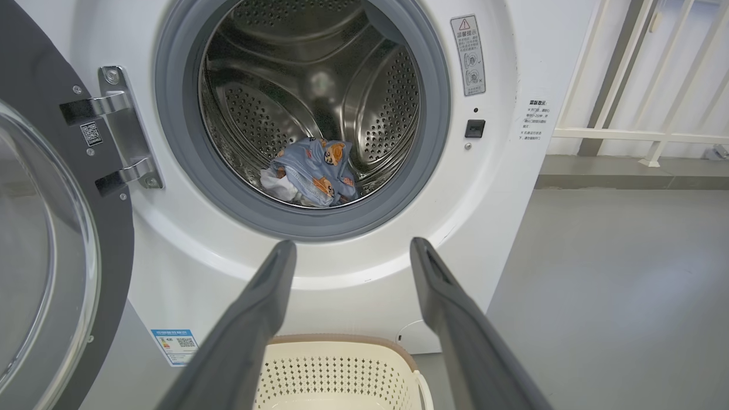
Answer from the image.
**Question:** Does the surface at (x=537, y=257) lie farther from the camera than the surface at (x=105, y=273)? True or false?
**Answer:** True.

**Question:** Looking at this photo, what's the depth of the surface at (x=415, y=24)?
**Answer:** About 0.279 meters.

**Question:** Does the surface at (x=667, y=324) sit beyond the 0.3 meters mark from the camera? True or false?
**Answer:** True.

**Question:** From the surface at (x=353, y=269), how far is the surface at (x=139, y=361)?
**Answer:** About 0.466 meters.

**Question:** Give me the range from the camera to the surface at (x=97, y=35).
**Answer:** About 0.252 meters.

